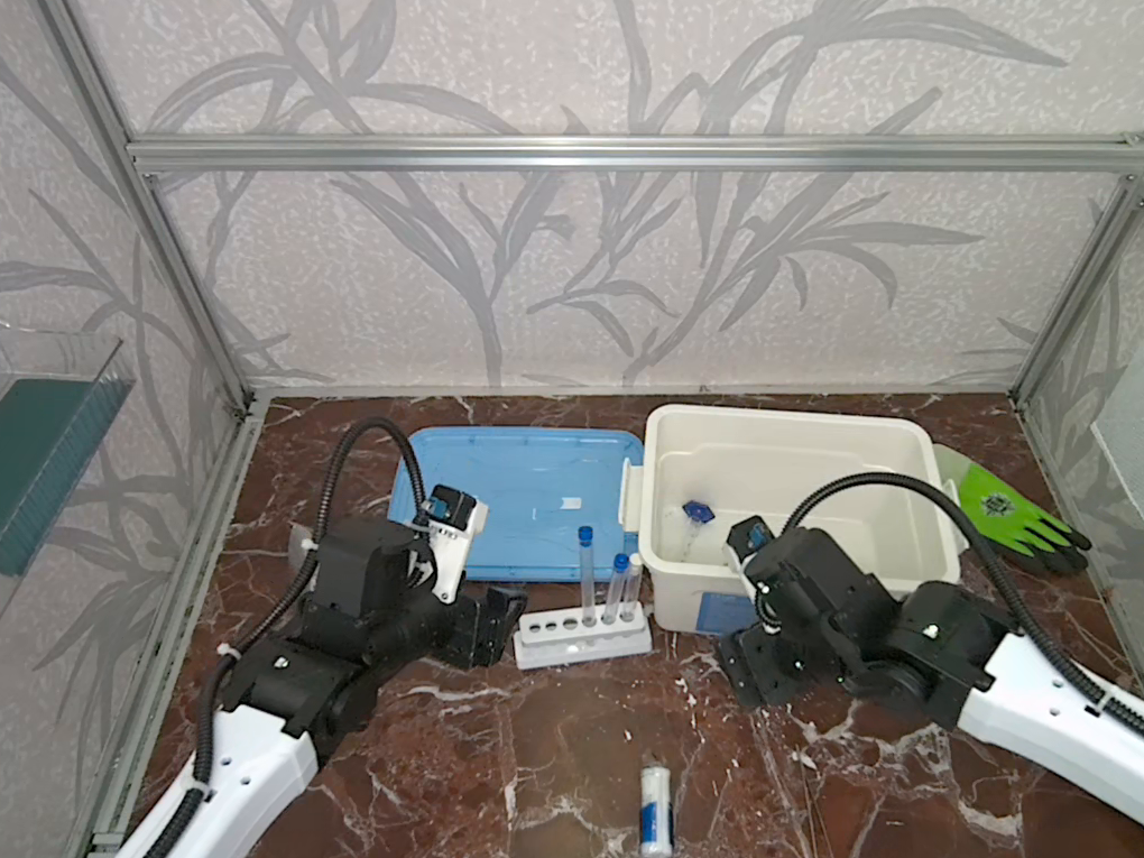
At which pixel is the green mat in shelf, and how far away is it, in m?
(26, 460), 0.672 m
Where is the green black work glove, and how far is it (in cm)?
(994, 509), 109.4 cm
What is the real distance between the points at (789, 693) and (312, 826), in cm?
51.9
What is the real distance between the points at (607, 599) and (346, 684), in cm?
39.9
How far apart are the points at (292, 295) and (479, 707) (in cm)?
63.1
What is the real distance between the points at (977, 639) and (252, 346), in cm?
106.7
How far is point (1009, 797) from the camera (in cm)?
87.1
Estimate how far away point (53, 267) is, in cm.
87.6
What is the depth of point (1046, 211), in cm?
106.3
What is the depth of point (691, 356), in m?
1.251
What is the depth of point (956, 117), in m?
0.972
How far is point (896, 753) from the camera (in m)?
0.901
